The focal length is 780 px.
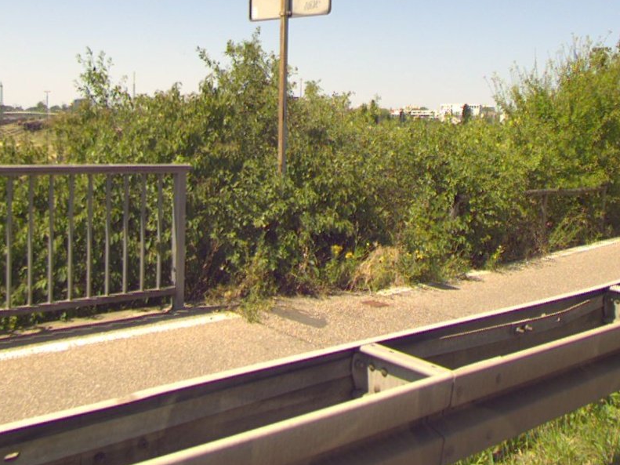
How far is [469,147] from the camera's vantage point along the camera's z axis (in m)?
8.51

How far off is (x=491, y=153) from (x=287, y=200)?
376 centimetres

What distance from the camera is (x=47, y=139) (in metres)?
6.55

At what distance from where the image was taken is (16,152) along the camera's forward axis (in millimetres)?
5408

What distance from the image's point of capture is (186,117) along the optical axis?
6.38 metres

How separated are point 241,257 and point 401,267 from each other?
1.50 m

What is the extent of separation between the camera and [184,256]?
5461 millimetres

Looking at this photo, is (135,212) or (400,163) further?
(400,163)

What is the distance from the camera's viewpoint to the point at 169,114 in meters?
6.31

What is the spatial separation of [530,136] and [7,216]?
23.9 feet

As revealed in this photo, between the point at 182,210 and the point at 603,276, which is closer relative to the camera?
the point at 182,210

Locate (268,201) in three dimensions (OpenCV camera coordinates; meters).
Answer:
(-0.35, -0.25, 6.45)

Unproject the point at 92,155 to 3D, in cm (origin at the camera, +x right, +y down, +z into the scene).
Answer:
(-162, -55, 566)

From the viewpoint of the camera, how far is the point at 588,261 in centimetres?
902

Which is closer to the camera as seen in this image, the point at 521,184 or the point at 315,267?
the point at 315,267

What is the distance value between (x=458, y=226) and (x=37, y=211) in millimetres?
4028

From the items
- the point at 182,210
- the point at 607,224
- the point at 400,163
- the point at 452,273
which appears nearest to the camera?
the point at 182,210

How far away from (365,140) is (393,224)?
2.92ft

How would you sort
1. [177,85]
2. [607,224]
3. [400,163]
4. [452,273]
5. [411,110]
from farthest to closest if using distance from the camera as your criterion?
[607,224] > [411,110] > [400,163] > [452,273] > [177,85]

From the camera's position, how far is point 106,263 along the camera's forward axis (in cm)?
552

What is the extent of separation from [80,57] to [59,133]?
29.0 inches

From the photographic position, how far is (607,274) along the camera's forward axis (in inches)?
328

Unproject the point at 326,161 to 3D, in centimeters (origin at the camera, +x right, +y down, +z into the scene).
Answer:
(15, -64, 733)
